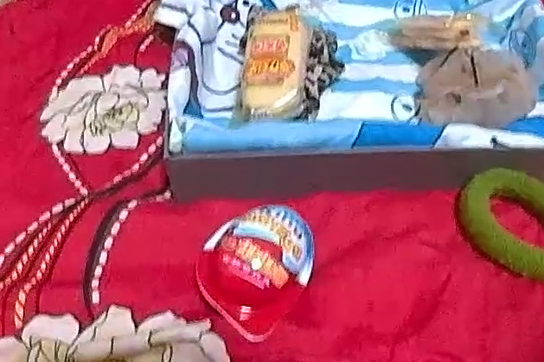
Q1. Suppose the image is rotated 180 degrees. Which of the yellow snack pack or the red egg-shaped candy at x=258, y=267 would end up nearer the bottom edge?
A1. The yellow snack pack.

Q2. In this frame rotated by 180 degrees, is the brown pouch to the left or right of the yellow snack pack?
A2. Left.

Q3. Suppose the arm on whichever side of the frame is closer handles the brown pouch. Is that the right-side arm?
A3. Yes.

